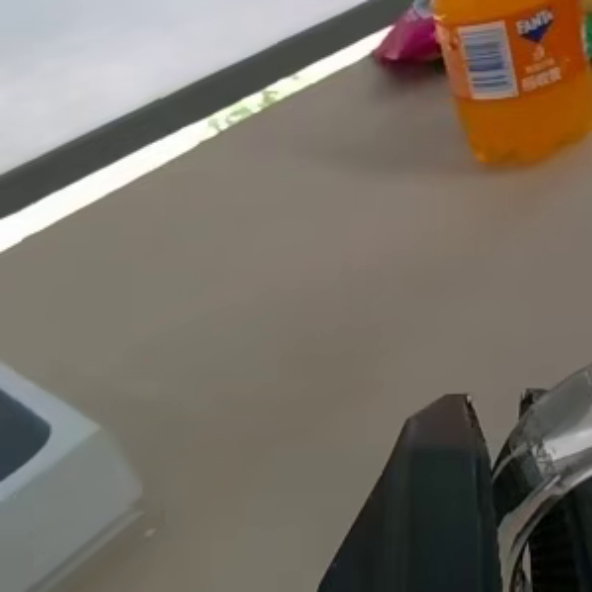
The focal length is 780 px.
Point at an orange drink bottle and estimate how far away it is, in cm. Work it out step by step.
Position in the image: (509, 22)
Edge pixels: (436, 25), (580, 0)
Apparent size = sqrt((580 - 436)^2 + (25 - 0)^2) = 146 px
Real size ≈ 6.5 cm
Distance from the camera = focal length * real size / apparent size = 780 * 6.5 / 146 = 34.7 cm
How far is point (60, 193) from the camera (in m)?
0.65
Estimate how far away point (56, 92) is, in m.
0.61
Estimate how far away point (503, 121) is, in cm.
36.7
